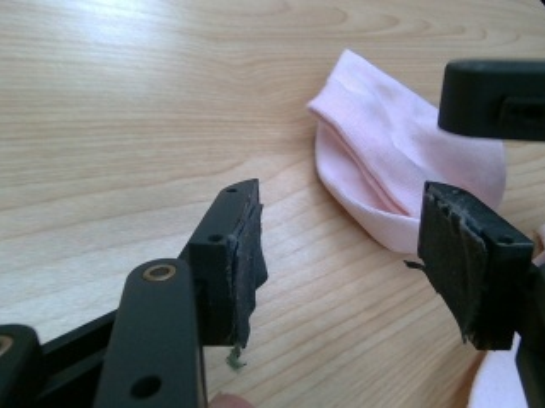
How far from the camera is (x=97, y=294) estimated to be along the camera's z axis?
3.99 inches

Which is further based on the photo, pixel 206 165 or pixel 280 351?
pixel 206 165

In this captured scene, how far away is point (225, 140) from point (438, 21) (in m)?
0.23

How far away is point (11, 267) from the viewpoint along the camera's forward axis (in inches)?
3.83

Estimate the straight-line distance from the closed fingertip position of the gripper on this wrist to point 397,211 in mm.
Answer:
40

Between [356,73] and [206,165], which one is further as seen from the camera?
[356,73]

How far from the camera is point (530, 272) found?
0.206 ft

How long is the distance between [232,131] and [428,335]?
0.11m

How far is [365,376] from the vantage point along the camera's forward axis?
0.12 meters

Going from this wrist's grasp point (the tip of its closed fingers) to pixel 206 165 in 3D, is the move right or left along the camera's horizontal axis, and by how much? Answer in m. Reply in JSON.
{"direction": "left", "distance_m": 0.042}

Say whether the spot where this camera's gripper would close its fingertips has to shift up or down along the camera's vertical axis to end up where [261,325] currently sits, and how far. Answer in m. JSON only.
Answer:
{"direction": "down", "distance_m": 0.030}

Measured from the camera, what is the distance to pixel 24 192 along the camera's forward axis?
107mm

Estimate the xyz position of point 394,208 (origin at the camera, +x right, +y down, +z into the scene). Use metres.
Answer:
(0.047, 0.002, 0.140)

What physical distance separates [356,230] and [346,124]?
43 mm

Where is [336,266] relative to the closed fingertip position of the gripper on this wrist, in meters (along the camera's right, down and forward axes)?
(0.004, 0.015, 0.021)

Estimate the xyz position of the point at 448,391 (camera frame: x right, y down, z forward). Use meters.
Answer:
(0.063, 0.067, 0.126)

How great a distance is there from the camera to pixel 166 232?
0.12 m

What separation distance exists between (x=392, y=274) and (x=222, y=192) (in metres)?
0.08

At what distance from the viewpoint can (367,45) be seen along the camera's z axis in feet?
0.70

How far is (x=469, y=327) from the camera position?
0.232 ft

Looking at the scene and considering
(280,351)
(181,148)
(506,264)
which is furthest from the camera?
(181,148)

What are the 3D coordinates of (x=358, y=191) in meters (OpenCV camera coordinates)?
(0.034, -0.005, 0.144)

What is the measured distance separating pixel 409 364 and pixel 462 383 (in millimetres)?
24

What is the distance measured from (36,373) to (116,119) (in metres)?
0.09

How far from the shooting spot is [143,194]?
0.12m

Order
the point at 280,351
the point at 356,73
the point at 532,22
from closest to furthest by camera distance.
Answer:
the point at 280,351, the point at 356,73, the point at 532,22
